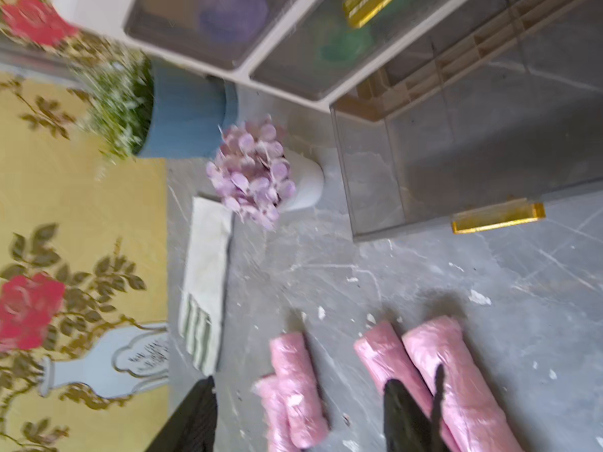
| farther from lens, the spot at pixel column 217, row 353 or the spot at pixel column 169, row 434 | The spot at pixel column 217, row 353 |
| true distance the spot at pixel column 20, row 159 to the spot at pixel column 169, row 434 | 75 cm |
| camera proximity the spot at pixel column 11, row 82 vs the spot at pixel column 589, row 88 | The spot at pixel column 589, row 88 |
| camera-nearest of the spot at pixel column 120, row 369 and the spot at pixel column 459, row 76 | The spot at pixel column 459, row 76 |
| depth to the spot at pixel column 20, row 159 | 61 cm |
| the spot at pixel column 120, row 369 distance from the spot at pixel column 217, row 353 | 30 cm |
